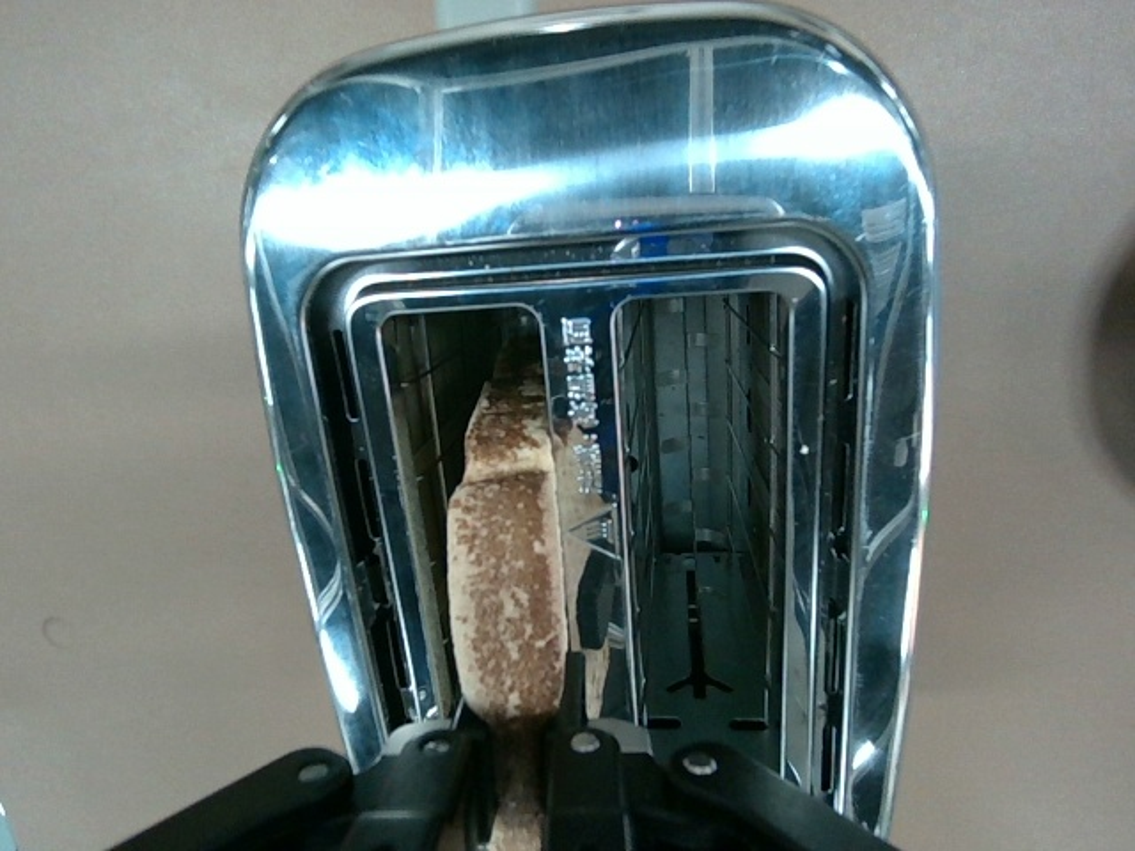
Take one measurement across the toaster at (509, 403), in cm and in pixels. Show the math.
True size: about 15.0 cm
Edge pixels: (263, 391), (929, 424)
Apparent size = sqrt((929 - 263)^2 + (424 - 391)^2) = 667 px
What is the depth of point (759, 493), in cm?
18.7
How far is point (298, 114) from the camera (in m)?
0.14
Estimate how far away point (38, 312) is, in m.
0.36
